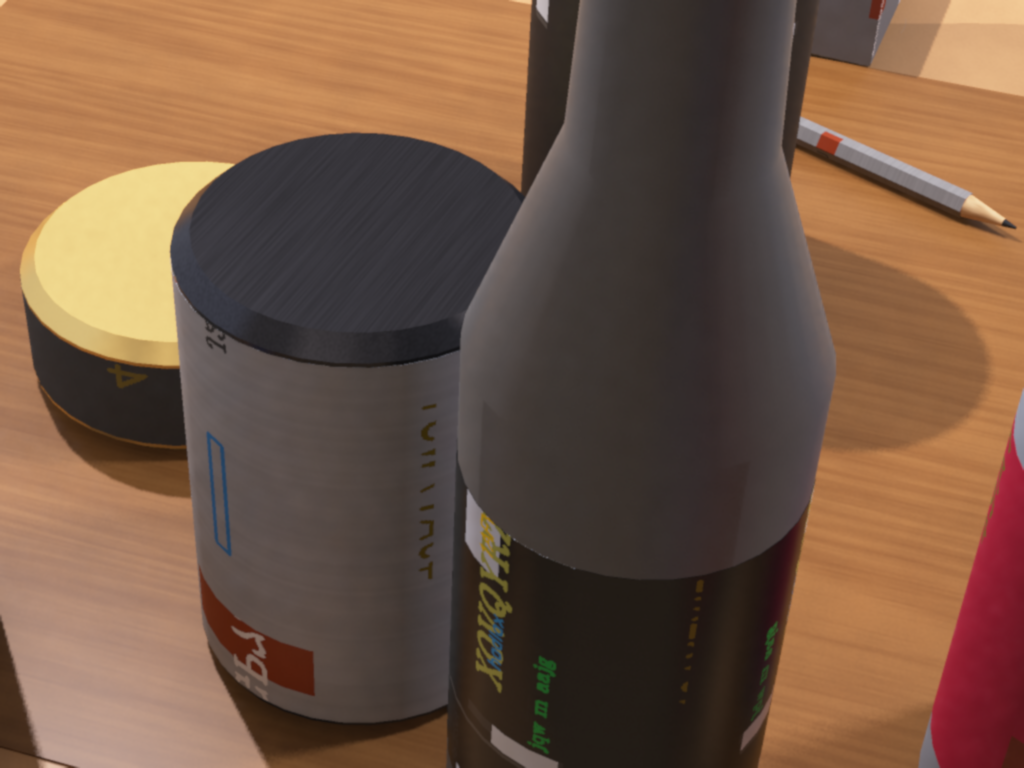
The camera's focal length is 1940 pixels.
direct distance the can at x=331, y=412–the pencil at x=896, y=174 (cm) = 27.9
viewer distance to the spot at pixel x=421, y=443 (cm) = 36.9
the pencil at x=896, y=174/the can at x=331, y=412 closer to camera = can
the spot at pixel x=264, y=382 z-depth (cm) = 36.0
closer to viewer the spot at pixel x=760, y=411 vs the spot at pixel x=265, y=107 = spot at pixel x=760, y=411
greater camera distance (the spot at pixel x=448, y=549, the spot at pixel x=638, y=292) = spot at pixel x=448, y=549
